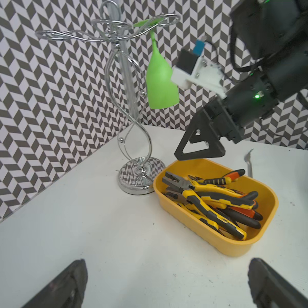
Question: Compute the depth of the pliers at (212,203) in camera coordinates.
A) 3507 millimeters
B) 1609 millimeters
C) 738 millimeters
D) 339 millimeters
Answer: D

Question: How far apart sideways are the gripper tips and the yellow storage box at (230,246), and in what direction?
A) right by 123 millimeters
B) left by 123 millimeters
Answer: A

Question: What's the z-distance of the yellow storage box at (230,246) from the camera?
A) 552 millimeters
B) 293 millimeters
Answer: B

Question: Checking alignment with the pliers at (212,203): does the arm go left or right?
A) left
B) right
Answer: B

